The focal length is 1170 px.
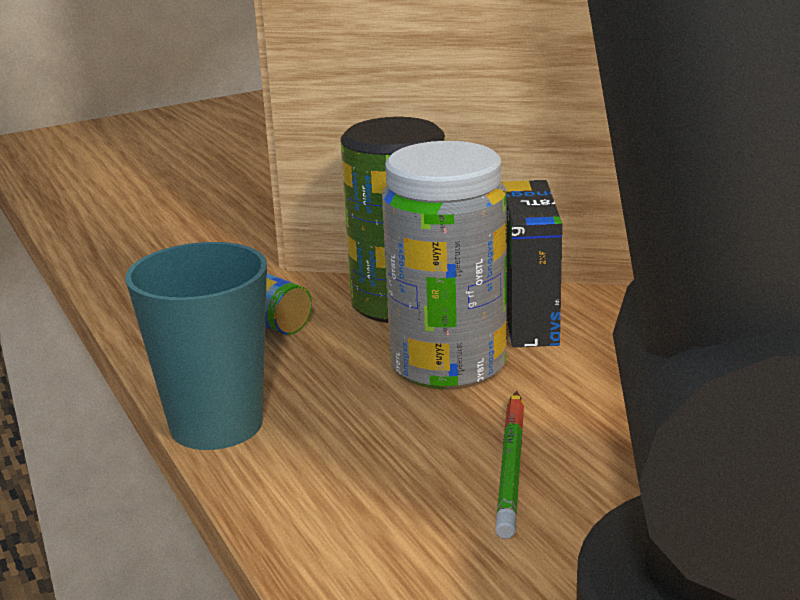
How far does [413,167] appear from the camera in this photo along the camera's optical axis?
64.0cm

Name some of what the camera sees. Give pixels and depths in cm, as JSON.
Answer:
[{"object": "cup", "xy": [204, 338], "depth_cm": 59.8}, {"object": "jar", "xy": [445, 263], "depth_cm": 64.2}]

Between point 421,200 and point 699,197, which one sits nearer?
point 699,197

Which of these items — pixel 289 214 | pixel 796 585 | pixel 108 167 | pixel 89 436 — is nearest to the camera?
pixel 796 585

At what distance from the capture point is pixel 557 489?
59.0 centimetres

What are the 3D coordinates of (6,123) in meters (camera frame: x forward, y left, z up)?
(1.176, 0.396, 0.178)

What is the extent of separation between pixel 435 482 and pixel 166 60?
2.508 ft

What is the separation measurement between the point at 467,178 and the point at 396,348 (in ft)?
0.385

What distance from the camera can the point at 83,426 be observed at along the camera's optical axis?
134.3 cm

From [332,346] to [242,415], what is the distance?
11.9cm

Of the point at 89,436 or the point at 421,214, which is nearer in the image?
the point at 421,214

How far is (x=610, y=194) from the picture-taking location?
775 millimetres

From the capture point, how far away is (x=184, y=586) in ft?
4.902

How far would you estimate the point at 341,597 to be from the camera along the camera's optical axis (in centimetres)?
52.3

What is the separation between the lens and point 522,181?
29.74 inches

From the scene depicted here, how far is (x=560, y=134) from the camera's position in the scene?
764 millimetres

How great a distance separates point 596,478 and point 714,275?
0.238 metres

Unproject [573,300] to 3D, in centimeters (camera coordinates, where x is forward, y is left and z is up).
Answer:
(78.4, -11.6, 0.0)
